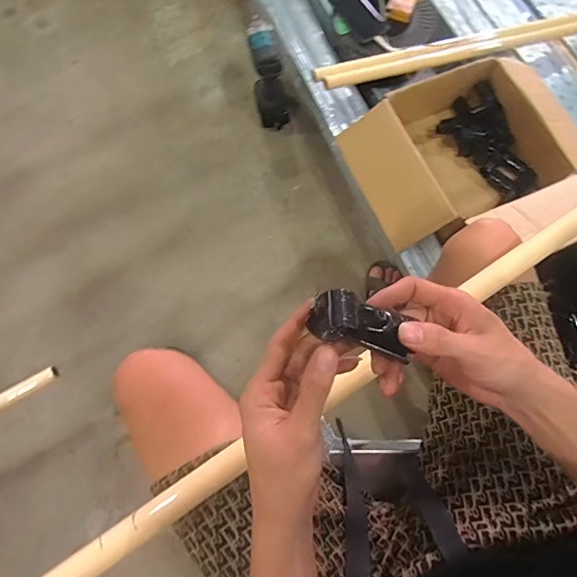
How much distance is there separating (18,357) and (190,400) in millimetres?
699

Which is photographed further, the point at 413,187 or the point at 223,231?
the point at 223,231

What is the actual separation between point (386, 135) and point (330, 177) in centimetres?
25.1

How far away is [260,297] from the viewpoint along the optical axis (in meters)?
0.987

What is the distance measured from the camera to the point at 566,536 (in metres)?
0.391

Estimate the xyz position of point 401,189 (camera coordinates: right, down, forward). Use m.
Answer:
(0.222, -0.194, 0.813)

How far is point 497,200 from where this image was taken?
35.61 inches

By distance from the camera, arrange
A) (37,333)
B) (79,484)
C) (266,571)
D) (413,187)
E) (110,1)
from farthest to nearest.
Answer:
1. (110,1)
2. (37,333)
3. (79,484)
4. (413,187)
5. (266,571)

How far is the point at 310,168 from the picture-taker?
1.062 m

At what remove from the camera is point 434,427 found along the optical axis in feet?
1.586

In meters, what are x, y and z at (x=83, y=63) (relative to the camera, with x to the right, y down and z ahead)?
(-0.544, -0.603, 1.153)

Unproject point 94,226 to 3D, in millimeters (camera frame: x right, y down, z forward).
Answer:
(-465, -152, 1064)

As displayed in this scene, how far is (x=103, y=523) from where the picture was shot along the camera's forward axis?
889mm

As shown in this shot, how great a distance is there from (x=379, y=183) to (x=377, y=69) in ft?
0.892

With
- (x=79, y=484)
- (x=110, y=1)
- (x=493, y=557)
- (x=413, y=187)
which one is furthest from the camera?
(x=110, y=1)

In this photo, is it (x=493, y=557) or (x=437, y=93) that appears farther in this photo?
(x=437, y=93)

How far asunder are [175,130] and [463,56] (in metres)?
0.751

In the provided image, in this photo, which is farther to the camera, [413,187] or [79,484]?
[79,484]

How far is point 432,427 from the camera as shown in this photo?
0.484 m

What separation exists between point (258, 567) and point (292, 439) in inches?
3.44

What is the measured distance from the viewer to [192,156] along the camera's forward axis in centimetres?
108.8

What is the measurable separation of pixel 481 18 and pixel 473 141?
32.9 cm

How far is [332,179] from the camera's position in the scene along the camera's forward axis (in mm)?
1057
